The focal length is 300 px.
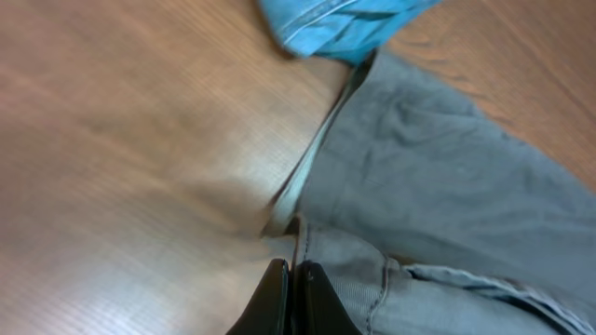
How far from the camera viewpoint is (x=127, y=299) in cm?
26.3

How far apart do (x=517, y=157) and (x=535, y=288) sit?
15.1cm

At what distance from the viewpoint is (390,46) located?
0.33 m

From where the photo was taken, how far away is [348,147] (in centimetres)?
31.3

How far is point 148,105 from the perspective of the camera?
0.887ft

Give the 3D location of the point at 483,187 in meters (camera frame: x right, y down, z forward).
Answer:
(0.216, 0.023, 0.350)

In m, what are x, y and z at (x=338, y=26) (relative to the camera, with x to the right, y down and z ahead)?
(0.036, -0.128, 0.273)

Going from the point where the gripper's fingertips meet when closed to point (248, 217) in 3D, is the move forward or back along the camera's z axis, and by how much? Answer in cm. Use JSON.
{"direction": "forward", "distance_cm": 19.4}

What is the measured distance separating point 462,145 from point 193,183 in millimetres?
297

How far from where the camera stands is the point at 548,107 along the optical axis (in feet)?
1.25

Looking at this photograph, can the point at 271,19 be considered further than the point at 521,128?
No

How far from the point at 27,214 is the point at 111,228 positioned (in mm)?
64

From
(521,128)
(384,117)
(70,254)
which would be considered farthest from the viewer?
(521,128)

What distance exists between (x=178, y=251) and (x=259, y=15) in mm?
238

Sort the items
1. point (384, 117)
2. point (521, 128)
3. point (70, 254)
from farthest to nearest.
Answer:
1. point (521, 128)
2. point (384, 117)
3. point (70, 254)

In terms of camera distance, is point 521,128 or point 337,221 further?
point 521,128

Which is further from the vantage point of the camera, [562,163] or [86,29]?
[562,163]

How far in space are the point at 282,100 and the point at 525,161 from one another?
12.06 inches

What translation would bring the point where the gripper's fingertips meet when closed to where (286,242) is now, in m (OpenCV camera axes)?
(-0.011, 0.039, 0.201)

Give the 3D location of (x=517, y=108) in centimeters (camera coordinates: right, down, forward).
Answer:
(27.0, -7.4, 36.9)

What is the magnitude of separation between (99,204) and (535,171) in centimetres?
47.7

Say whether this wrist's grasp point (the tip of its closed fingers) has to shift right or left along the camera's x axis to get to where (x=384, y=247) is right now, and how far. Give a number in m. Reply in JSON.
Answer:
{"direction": "right", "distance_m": 0.086}

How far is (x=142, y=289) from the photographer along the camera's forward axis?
0.874 feet

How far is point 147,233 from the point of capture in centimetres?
26.8

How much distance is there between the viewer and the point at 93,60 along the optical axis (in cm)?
26.1

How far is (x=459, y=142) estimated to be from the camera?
346mm

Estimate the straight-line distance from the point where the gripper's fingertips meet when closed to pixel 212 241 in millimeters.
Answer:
205
